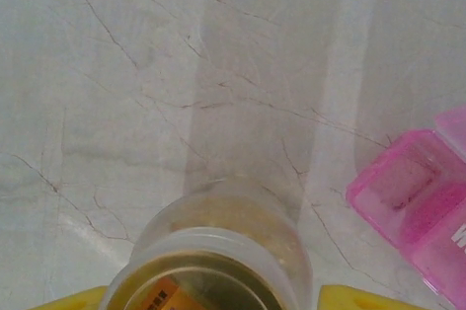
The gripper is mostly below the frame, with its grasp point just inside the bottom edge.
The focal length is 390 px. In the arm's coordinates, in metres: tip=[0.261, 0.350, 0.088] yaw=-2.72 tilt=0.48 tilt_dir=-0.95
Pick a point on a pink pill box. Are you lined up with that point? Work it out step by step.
Pink pill box: at (455, 219)
Spot straight below the gripper: (219, 306)
Gap right in the picture ≈ 0.077 m
Gap up in the picture ≈ 0.014 m
Picture right, in the arm's axes = (cos(yaw), sin(yaw)) = (cos(-2.72), sin(-2.72)) = (-0.912, -0.409)
Picture up, in the arm's axes = (-sin(yaw), cos(yaw)) = (0.409, -0.912)
Move = gap right · picture right + gap up · picture up = 0.077 · (-0.912, -0.409) + 0.014 · (0.409, -0.912) = (-0.064, -0.044) m
Goal = tip + move = (0.261, 0.350) + (-0.064, -0.044) = (0.197, 0.306) m
Distance to move = √((-0.064)² + (-0.044)²) = 0.078 m
Lined up (within 0.02 m)? 0.078 ≥ 0.02, so no
